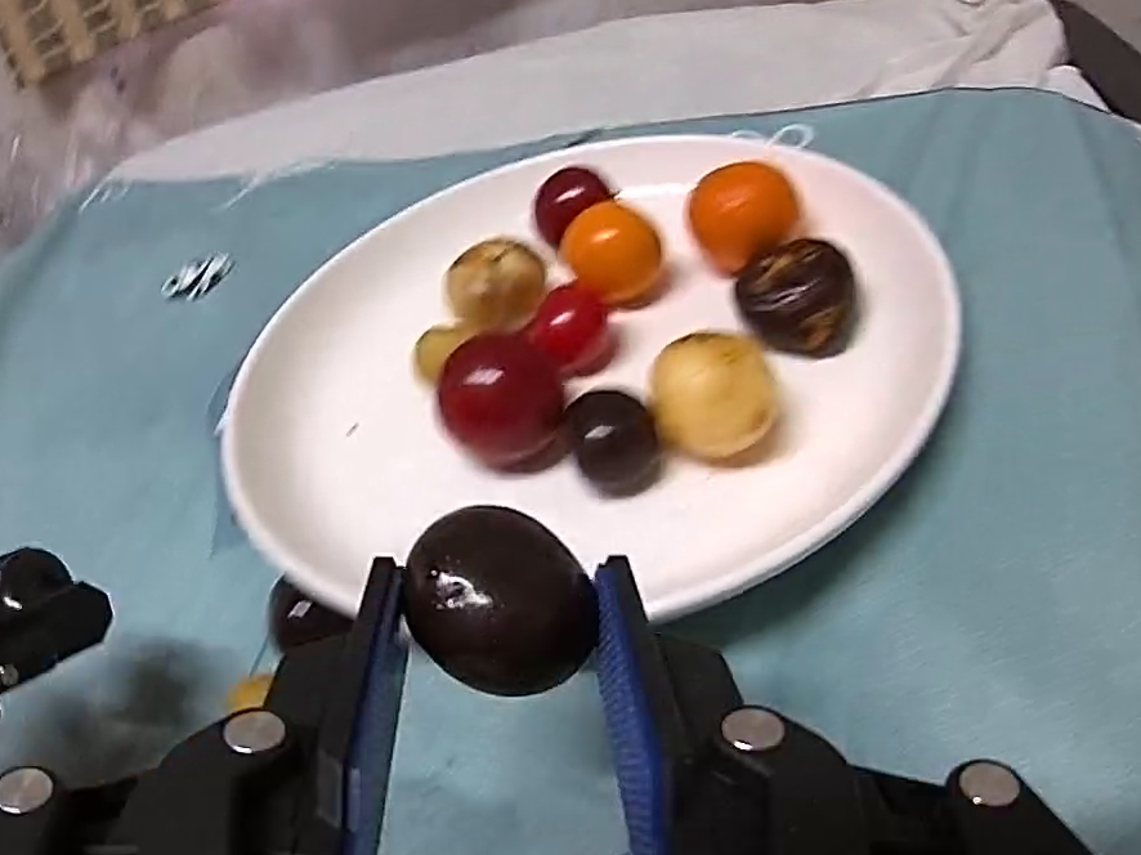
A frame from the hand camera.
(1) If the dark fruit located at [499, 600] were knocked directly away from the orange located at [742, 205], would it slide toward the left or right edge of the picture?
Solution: Left
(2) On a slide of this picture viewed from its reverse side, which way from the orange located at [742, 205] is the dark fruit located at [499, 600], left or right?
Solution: Right
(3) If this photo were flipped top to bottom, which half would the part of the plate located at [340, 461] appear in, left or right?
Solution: Left
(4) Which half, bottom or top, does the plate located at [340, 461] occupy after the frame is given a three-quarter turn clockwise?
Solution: Bottom
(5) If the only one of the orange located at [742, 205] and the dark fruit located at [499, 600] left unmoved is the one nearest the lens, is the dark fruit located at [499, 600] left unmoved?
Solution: Yes
